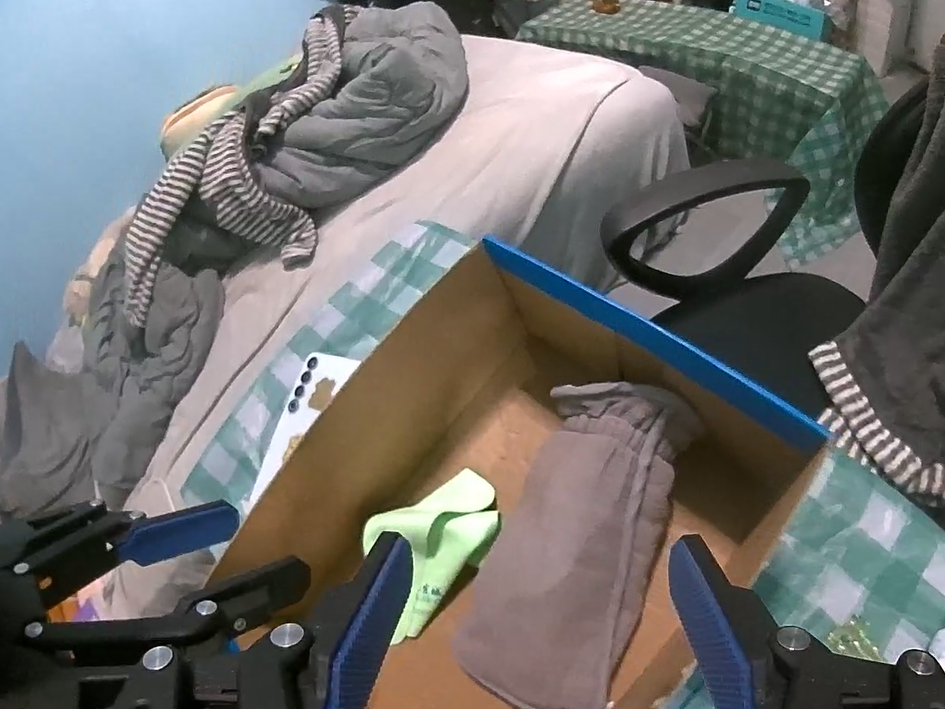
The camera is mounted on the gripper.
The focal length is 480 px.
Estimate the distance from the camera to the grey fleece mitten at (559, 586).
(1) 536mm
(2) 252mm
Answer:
2
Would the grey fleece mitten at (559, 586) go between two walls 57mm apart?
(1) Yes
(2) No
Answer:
2
